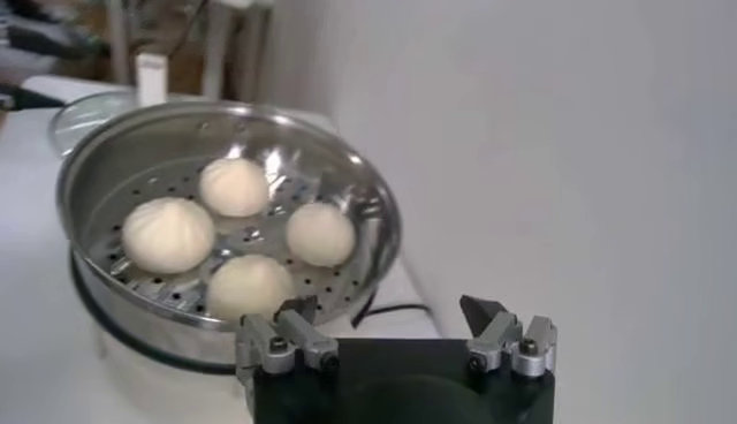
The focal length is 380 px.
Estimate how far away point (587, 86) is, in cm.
39.2
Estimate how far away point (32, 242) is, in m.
0.477
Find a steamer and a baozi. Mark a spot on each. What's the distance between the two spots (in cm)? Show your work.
Steamer: pixel (381, 221), depth ≈ 42.2 cm
Baozi: pixel (167, 234), depth ≈ 32.8 cm
Difference across the image ≈ 18.7 cm
Depth difference = 42.2 − 32.8 = 9.4 cm
Total distance = √(difference across the image² + depth difference²) = √(18.7² + 9.4²) = 20.9 cm
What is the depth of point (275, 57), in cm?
144.6
